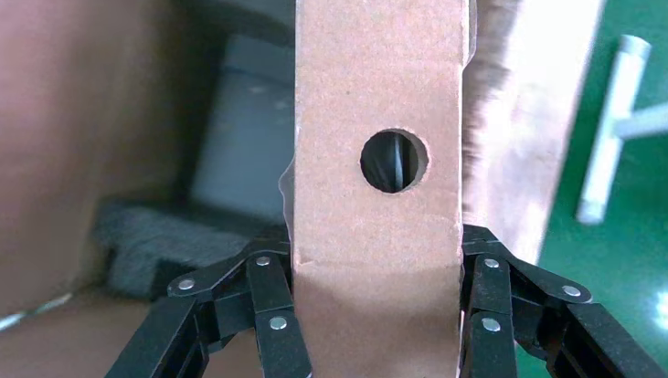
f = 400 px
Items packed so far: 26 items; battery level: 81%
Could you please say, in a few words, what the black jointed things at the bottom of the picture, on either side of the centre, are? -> The gripper's fingers
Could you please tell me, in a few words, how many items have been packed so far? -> 26 items
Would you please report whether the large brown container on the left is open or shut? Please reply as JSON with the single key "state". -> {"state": "open"}
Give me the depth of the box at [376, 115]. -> 11.5 cm
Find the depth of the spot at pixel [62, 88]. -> 32.2 cm
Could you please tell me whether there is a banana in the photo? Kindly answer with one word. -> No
